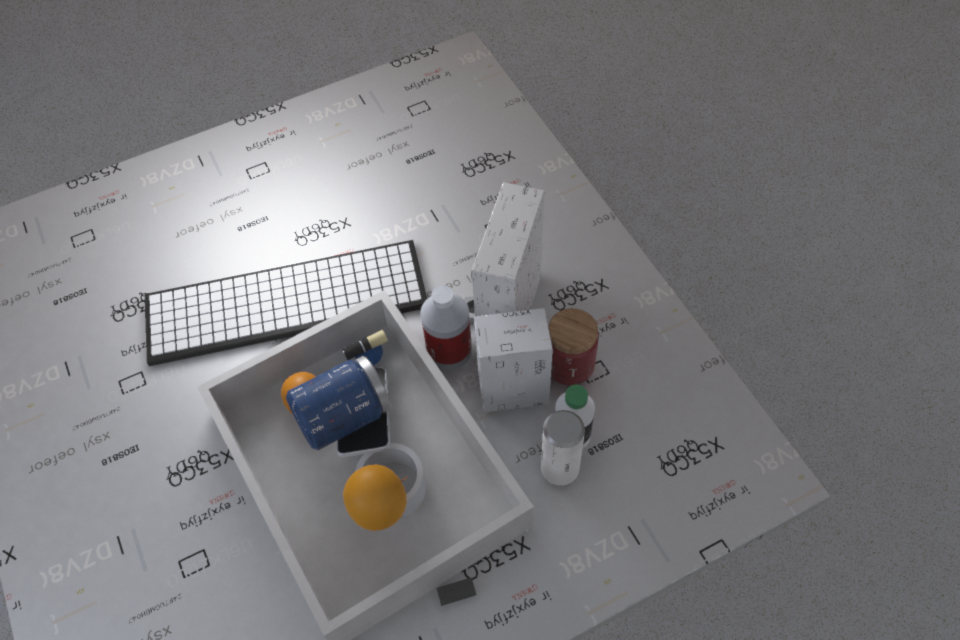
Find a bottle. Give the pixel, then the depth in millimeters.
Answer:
(446,328), 1264 millimeters

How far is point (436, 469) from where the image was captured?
4.155ft

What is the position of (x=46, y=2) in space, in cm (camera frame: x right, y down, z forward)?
(-137.9, -101.0, 288.0)

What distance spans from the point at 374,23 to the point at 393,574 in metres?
2.02

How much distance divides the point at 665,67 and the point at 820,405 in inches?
44.14

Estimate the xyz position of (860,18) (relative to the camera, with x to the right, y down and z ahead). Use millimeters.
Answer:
(1138, -901, 2706)

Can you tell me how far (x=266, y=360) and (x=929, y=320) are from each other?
160.9 centimetres

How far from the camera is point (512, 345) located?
3.894ft

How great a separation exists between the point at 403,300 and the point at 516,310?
8.81 inches

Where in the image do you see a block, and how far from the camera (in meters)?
(456, 591), 1.167 meters

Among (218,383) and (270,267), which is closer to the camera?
(218,383)

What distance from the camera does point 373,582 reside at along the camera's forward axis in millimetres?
1185

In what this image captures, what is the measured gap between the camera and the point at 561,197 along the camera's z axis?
1.52m

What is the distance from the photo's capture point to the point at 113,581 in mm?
1201

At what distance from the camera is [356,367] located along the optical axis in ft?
3.97

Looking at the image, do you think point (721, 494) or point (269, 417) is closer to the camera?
point (721, 494)

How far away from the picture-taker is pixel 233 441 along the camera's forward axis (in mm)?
1221

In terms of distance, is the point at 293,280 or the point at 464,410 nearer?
the point at 464,410

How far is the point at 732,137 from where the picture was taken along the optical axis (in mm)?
2470
